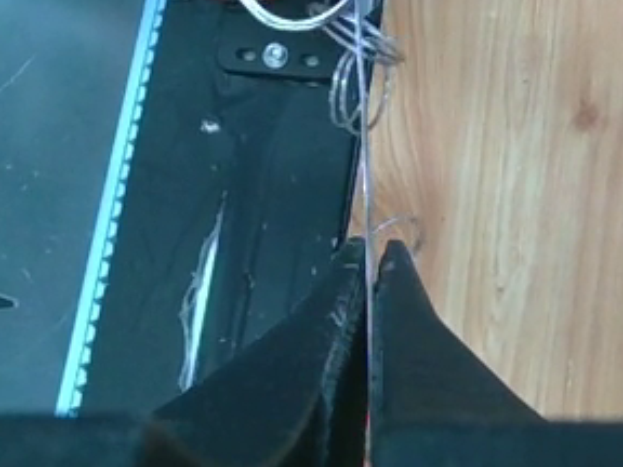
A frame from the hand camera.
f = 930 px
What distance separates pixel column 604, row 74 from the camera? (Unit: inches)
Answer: 18.5 inches
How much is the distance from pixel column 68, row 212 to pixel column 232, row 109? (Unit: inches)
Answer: 4.0 inches
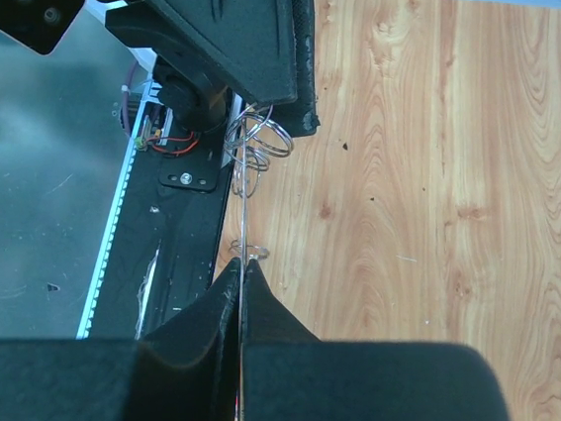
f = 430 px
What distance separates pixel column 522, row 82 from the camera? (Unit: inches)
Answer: 22.2 inches
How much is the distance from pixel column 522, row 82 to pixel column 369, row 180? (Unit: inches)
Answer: 9.9 inches
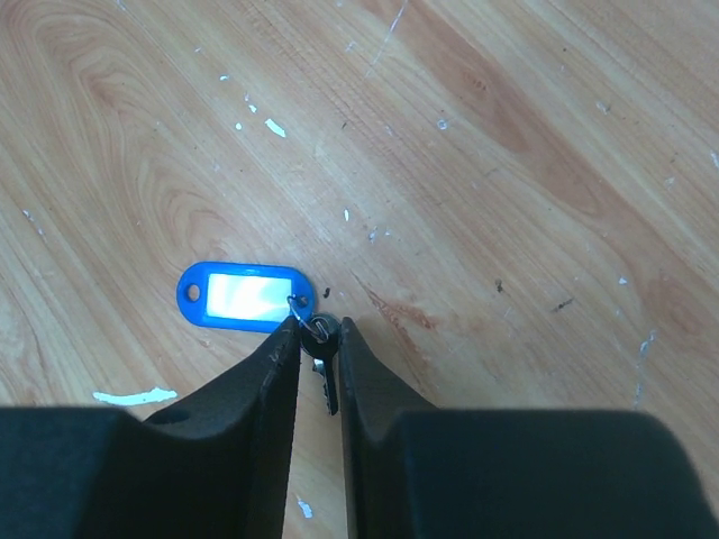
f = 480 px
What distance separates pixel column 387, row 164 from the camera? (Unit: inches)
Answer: 6.0 inches
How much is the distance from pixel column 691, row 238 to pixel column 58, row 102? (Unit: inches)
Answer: 8.5 inches
